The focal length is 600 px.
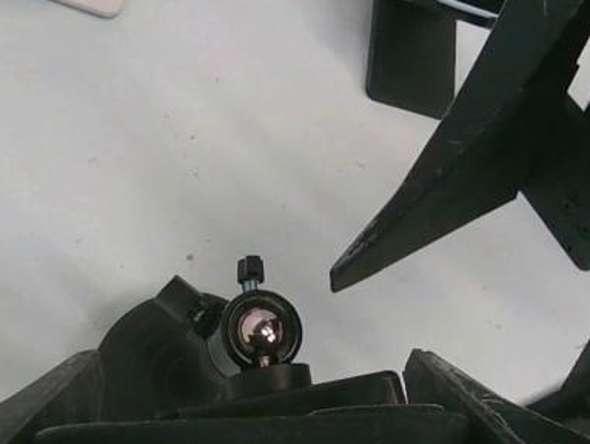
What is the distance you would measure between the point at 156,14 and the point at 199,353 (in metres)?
0.246

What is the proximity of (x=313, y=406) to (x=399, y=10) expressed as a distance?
40.0 cm

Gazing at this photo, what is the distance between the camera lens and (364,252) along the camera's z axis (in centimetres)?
20.8

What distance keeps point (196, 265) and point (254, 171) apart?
3.14 inches

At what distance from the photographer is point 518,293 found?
44.3 cm

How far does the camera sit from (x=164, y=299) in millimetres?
220

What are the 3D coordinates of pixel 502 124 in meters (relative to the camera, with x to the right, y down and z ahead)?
(0.059, -0.028, 0.179)

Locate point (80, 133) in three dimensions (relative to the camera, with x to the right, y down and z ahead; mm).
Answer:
(-138, -56, 387)

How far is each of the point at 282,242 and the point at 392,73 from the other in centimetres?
16.4

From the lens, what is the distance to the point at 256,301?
0.195m

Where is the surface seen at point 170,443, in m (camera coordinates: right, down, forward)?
(-0.020, 0.035, 0.092)

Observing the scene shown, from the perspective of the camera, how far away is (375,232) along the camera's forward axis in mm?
205

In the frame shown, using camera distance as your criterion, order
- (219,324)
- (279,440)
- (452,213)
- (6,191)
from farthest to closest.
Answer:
(6,191)
(452,213)
(219,324)
(279,440)

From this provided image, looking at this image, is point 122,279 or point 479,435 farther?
point 122,279

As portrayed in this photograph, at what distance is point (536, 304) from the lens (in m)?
0.444

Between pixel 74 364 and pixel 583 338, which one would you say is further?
pixel 583 338

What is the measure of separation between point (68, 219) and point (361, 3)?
0.289m

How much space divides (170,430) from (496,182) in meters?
0.155

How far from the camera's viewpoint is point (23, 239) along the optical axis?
1.151 ft

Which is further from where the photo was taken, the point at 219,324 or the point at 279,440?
the point at 219,324

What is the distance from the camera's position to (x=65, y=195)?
369 mm

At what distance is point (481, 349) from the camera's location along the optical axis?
416 millimetres

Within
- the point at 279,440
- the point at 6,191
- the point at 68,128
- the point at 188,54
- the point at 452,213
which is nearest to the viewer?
the point at 279,440
